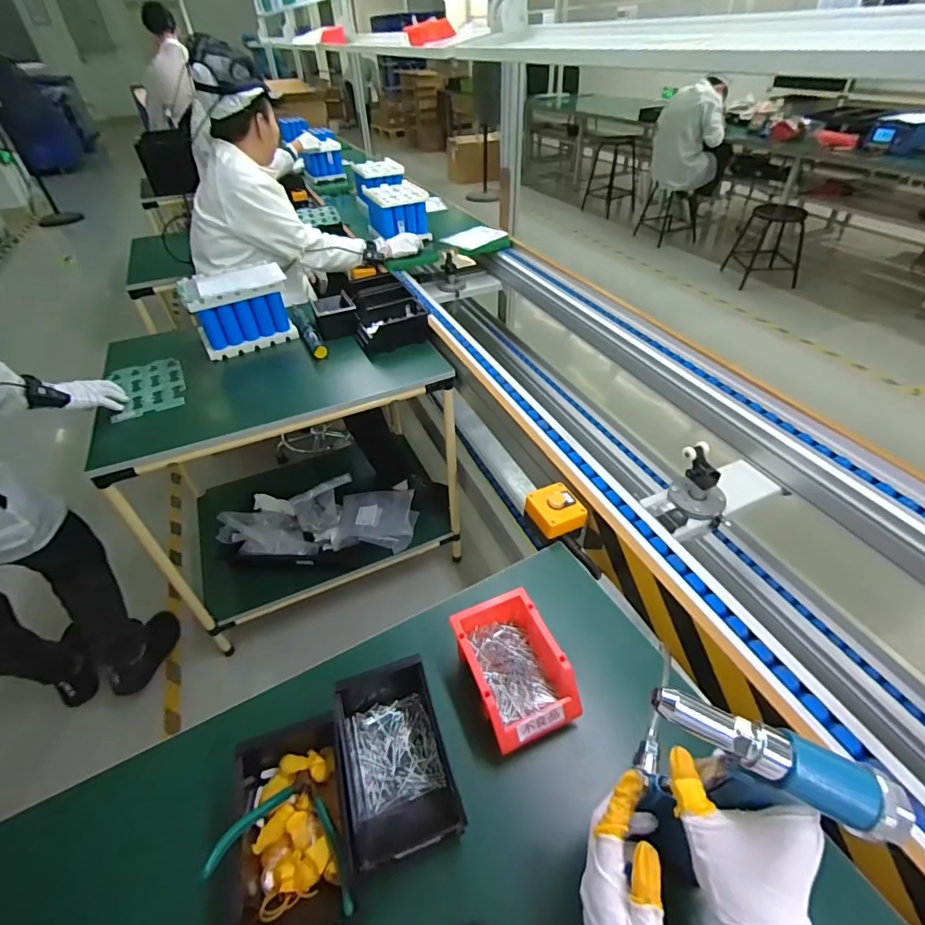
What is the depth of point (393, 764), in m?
0.487
